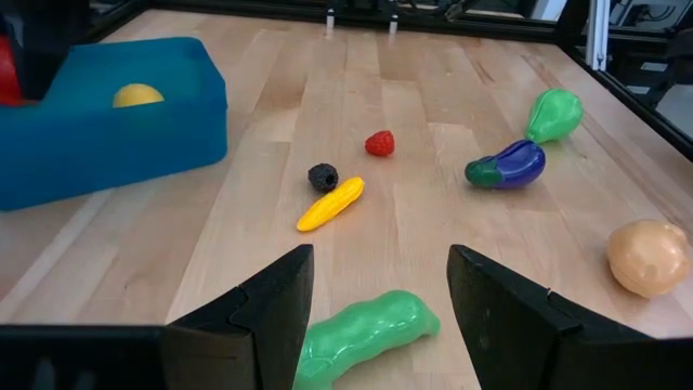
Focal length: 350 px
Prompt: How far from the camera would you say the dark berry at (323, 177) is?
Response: 272 mm.

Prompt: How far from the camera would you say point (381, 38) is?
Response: 560 mm.

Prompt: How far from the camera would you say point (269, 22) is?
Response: 573 mm.

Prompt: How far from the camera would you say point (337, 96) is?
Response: 405 mm.

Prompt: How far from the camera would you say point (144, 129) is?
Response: 247 mm.

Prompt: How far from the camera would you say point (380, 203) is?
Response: 281 mm.

